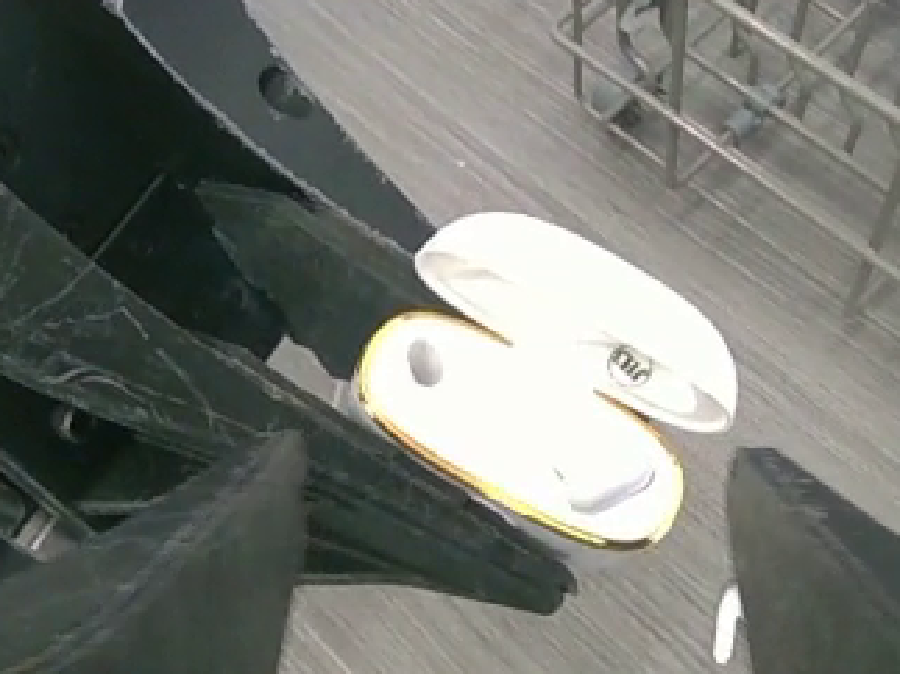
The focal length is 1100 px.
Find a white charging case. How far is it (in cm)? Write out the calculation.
Pixel: (536, 396)
Endpoints: (482, 497), (621, 259)
Size in pixels = √((621 - 482)² + (497 - 259)²) = 276 px
Physical size ≈ 4.1 cm
Distance = focal length × physical size / size in pixels = 1100 × 4.1 / 276 = 16.3 cm
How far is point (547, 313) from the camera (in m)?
0.16
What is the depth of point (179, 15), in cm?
15.9
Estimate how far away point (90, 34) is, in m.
0.16
